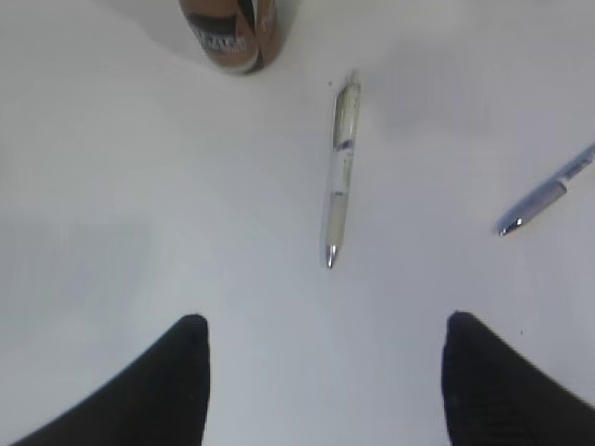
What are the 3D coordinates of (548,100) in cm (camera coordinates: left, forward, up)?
(-18.1, 37.9, 8.9)

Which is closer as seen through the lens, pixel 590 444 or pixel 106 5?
pixel 590 444

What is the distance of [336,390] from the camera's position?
0.362 meters

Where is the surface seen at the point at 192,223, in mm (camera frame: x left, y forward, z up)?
(75, 382, 0)

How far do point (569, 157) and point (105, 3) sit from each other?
36.1 cm

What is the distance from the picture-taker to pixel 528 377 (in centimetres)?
8.8

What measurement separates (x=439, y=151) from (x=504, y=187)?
0.053 meters

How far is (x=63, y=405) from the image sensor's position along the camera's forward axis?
1.222ft

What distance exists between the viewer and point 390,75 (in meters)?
0.388

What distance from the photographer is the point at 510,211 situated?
370 mm

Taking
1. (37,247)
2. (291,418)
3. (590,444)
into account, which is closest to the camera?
(590,444)

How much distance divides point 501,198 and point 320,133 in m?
0.137

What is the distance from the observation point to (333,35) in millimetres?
394

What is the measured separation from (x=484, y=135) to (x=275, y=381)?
0.228m

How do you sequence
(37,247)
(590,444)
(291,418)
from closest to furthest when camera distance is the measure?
(590,444), (291,418), (37,247)

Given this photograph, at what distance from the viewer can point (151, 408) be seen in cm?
8.6

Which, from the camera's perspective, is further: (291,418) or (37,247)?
(37,247)

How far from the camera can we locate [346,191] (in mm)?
370

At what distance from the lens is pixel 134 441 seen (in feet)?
0.257

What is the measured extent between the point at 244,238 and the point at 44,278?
0.467 feet

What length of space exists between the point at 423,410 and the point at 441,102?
217mm

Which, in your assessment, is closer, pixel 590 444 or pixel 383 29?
pixel 590 444

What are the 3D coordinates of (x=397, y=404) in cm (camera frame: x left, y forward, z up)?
(-6.7, 35.9, -12.2)
